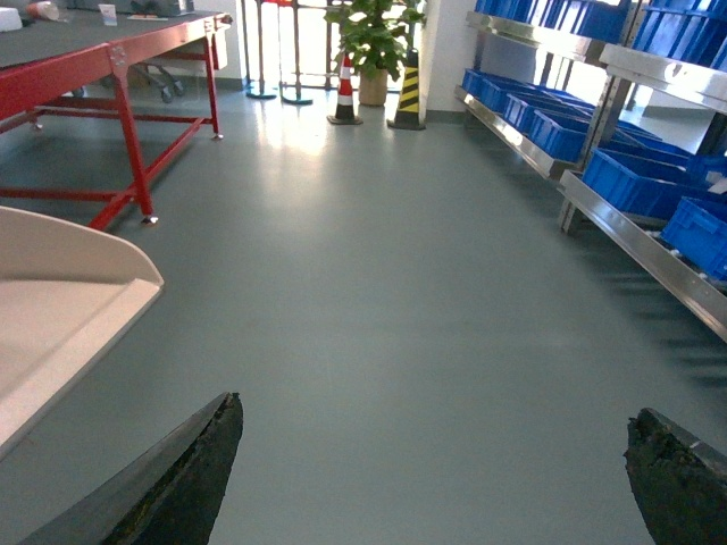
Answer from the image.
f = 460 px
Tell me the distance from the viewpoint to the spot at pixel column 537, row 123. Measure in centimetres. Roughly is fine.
254
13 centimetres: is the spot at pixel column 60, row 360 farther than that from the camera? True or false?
true
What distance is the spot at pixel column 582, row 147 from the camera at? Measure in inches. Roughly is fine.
90
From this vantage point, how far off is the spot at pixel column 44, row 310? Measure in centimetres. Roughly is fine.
29
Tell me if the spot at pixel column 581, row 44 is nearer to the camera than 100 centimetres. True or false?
false
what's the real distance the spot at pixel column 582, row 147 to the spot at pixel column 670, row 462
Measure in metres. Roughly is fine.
2.52
